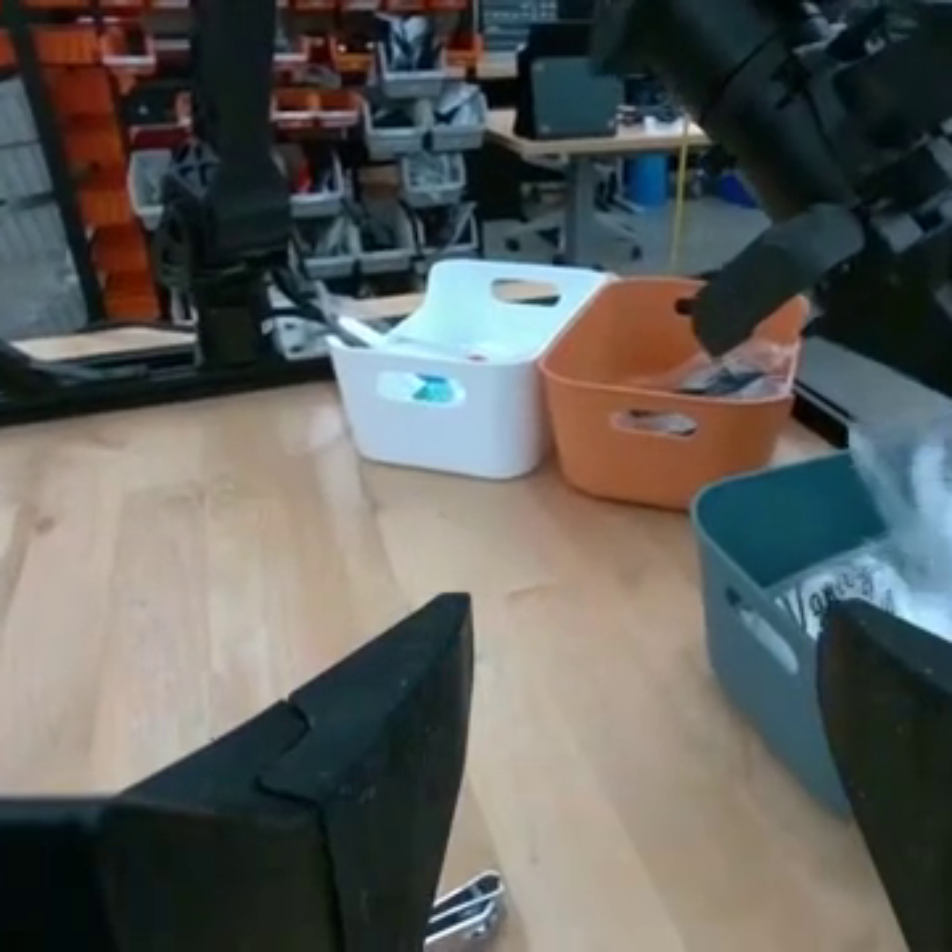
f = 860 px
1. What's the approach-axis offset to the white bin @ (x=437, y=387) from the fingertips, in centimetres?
39.7 cm
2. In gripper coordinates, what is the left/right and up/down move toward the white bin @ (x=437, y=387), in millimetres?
left 82 mm, then down 71 mm
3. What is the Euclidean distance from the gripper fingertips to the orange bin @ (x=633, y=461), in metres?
0.373 m
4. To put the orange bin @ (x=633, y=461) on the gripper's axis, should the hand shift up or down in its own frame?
down
